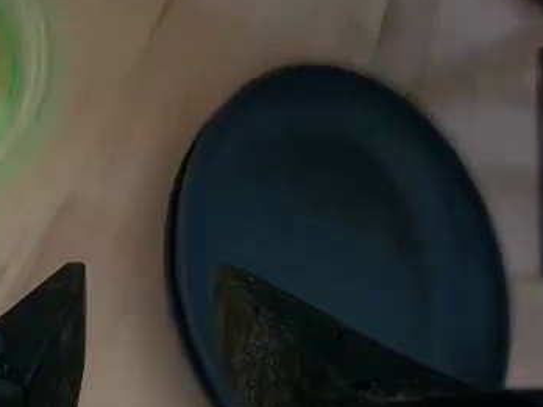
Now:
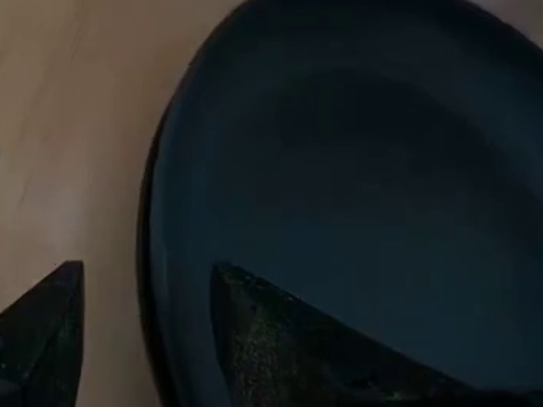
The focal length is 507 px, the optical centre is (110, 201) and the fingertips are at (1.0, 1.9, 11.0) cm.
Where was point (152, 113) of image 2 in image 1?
[186, 134]
